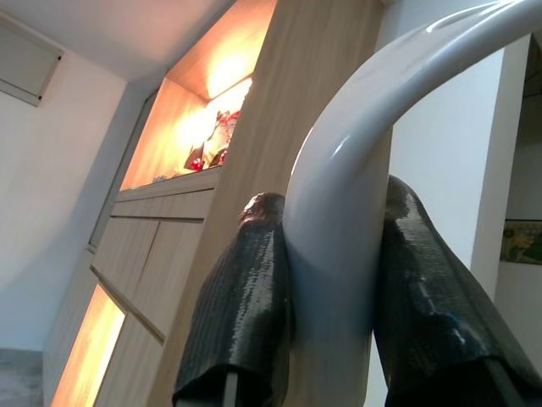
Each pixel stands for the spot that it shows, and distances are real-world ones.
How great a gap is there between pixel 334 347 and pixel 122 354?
1063 millimetres

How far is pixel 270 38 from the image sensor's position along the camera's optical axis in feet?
2.944

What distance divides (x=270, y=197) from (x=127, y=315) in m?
1.088

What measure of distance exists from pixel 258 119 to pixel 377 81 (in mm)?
828

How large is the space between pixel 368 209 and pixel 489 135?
2.743 ft

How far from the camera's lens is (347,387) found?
80 mm

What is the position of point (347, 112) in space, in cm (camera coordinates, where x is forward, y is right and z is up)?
(6.3, 1.4, 1.6)

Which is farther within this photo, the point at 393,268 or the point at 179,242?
the point at 179,242

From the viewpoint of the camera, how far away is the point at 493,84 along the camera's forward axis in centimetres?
77.9

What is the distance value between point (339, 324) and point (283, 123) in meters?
0.860

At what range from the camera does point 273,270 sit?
62 millimetres

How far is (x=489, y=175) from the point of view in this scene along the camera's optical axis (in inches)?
30.09

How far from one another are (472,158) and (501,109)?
0.129 metres

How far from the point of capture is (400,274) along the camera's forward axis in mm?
61

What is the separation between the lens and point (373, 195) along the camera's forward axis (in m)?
0.064

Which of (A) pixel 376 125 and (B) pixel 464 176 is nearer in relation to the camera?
(A) pixel 376 125

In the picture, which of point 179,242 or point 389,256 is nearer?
point 389,256

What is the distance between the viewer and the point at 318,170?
0.064 m

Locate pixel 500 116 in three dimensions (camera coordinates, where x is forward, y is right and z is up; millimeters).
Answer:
(773, 513, 180)

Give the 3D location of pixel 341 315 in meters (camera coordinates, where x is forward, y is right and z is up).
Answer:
(0.070, 0.014, -0.024)

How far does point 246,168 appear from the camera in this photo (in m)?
0.856
